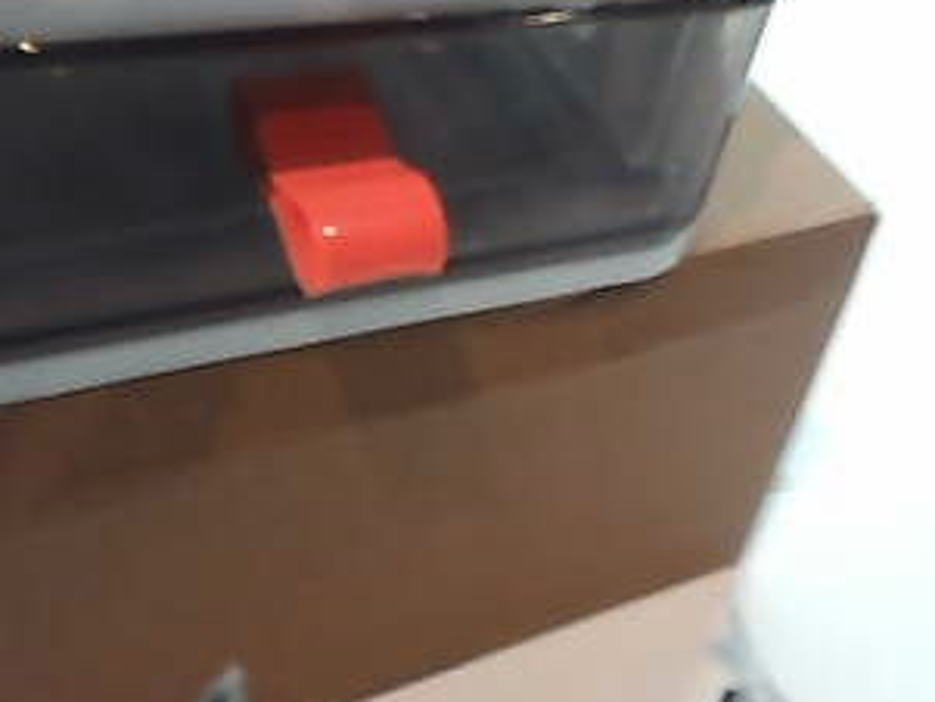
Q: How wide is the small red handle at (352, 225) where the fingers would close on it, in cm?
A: about 1.6 centimetres
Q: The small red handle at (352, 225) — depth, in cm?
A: about 15.4 centimetres
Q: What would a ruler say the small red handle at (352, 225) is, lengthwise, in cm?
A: about 2.6 centimetres
